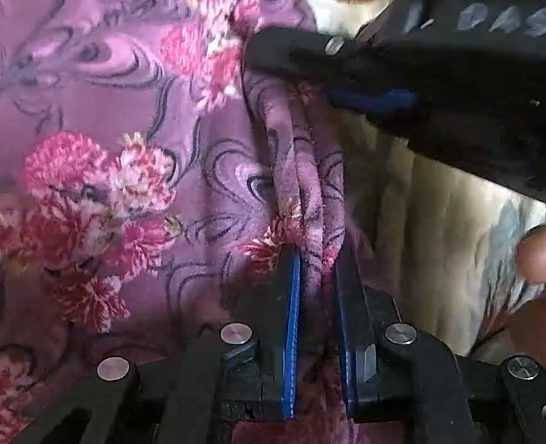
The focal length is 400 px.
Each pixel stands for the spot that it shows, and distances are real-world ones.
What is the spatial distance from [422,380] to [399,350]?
0.036 ft

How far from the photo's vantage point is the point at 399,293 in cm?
17.7

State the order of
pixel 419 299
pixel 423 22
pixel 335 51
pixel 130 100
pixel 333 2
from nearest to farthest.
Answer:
pixel 423 22 < pixel 335 51 < pixel 130 100 < pixel 419 299 < pixel 333 2

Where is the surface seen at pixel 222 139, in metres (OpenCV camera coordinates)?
(-0.018, -0.029, 0.138)

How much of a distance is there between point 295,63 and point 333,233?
5.9 centimetres

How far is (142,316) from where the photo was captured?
0.412ft

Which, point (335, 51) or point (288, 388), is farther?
point (335, 51)

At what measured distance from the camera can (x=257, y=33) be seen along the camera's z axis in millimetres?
136

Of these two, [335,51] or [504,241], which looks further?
[504,241]

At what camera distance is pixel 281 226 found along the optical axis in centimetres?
13.2

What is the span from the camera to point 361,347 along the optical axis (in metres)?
0.085

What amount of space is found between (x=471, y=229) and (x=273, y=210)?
123mm

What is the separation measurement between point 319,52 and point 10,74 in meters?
0.136

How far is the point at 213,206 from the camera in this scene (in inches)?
5.22

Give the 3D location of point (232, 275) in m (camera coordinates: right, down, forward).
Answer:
(-0.013, 0.018, 0.129)

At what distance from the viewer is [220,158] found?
0.445 feet

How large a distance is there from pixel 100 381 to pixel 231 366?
2.9 centimetres

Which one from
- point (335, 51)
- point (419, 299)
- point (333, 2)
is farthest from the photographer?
point (333, 2)

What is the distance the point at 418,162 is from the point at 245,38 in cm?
10.6

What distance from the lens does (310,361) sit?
0.124 meters

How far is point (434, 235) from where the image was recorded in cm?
18.7

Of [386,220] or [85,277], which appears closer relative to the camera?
[85,277]

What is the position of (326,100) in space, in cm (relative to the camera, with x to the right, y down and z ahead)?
(2.0, -4.5, 14.2)
